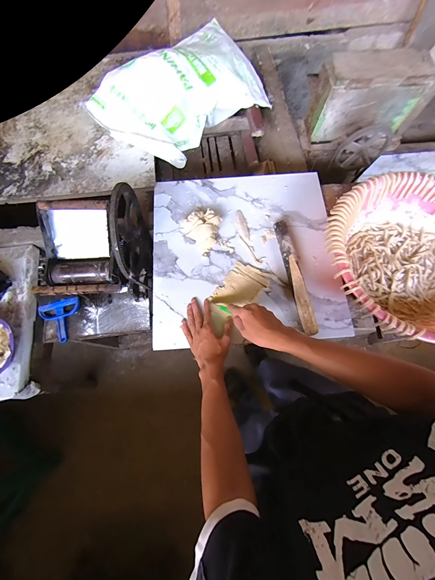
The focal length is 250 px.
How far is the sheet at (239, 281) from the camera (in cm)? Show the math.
Edge pixels: (250, 265), (217, 305)
Physical size ~ 13.3 cm
Size in pixels = sqrt((250 - 217)**2 + (305 - 265)**2) = 52 px
Depth = focal length * physical size / size in pixels = 250 * 13.3 / 52 = 63.9 cm
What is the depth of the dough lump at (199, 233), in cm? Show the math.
Edge pixels: (188, 214), (215, 243)
Physical size ~ 10.9 cm
Size in pixels = sqrt((215 - 188)**2 + (243 - 214)**2) = 40 px
Depth = focal length * physical size / size in pixels = 250 * 10.9 / 40 = 68.1 cm
